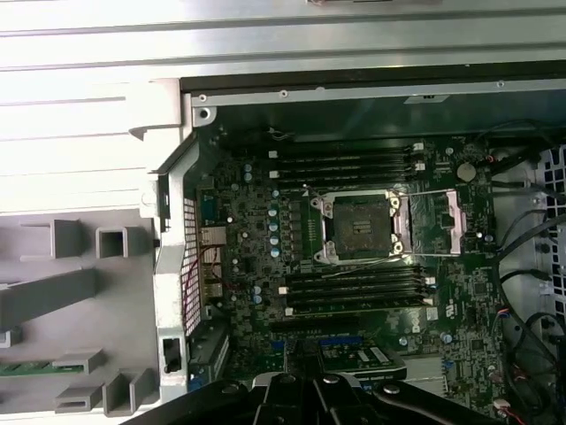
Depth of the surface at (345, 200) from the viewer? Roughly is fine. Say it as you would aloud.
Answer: thirty-six centimetres
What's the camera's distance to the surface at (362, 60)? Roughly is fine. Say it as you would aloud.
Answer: thirty-nine centimetres
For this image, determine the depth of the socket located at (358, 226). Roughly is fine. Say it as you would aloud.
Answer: thirty-six centimetres
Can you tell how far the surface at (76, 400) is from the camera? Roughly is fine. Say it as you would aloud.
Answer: thirty-four centimetres
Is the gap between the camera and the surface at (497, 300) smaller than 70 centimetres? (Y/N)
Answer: Y
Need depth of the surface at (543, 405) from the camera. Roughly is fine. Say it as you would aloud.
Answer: thirty-five centimetres
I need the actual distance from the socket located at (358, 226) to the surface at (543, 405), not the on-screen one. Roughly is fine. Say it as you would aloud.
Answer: twenty-six centimetres
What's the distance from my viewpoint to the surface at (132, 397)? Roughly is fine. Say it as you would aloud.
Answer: thirty-three centimetres
